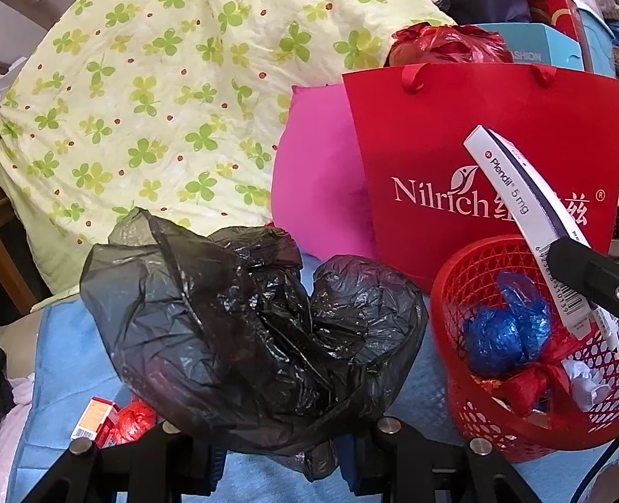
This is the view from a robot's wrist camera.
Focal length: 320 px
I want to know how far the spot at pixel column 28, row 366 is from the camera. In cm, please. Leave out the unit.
50.8

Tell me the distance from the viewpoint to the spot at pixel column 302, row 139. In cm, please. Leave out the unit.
58.2

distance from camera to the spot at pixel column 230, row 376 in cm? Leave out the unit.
6.7

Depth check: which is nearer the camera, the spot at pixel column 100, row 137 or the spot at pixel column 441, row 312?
spot at pixel column 441, row 312

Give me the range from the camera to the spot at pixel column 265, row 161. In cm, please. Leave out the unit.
93.4

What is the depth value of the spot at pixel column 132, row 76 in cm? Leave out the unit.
79.0

